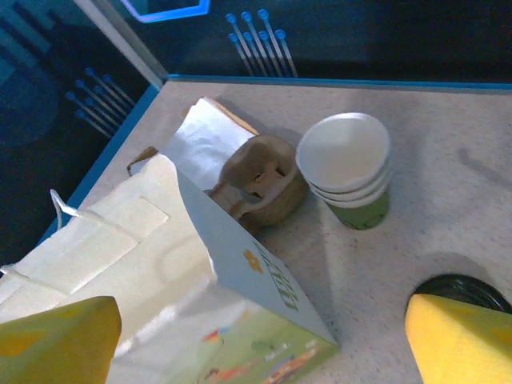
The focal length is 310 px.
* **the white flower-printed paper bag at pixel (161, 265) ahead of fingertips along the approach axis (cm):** 14.1
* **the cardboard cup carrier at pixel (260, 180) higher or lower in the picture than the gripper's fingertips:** higher
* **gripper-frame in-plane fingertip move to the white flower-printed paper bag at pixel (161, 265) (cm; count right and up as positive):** [-8.3, -9.7]
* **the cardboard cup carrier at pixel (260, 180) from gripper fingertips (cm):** 36.5
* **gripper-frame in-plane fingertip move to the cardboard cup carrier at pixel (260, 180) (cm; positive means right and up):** [0.2, -10.9]
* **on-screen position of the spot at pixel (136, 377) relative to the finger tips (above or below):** below
